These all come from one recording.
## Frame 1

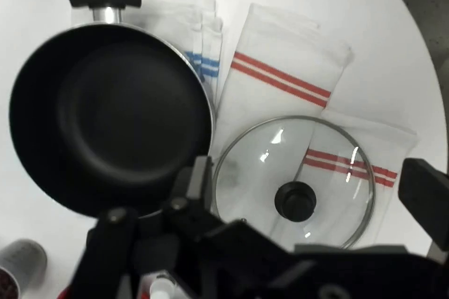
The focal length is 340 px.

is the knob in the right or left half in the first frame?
Right.

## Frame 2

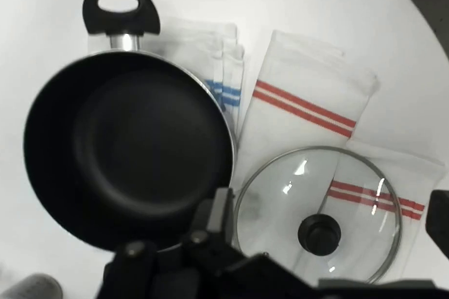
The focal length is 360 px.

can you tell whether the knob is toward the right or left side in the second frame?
Right.

